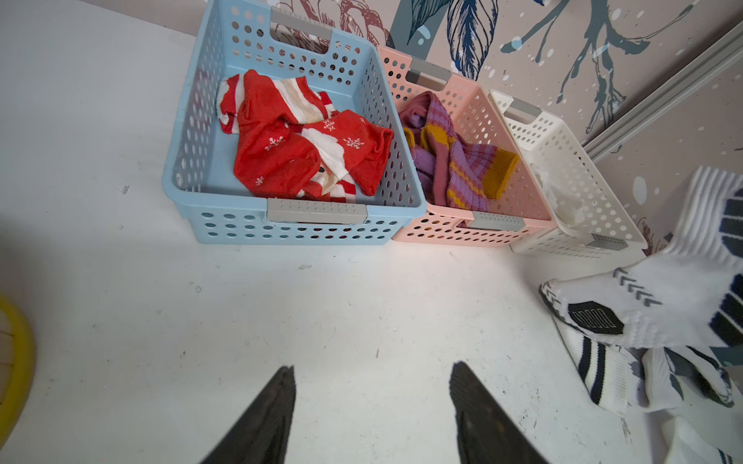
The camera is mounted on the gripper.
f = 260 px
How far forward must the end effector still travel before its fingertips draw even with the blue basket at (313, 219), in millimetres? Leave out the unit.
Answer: 126
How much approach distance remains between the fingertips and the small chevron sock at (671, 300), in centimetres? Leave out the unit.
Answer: 13.0
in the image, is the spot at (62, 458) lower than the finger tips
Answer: yep
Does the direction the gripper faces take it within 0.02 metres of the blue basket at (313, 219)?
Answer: nope
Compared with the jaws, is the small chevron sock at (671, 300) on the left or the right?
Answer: right
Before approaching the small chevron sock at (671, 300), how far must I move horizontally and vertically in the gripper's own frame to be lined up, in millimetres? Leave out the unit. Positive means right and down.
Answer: 289, 84
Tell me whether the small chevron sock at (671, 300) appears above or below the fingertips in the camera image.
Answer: above
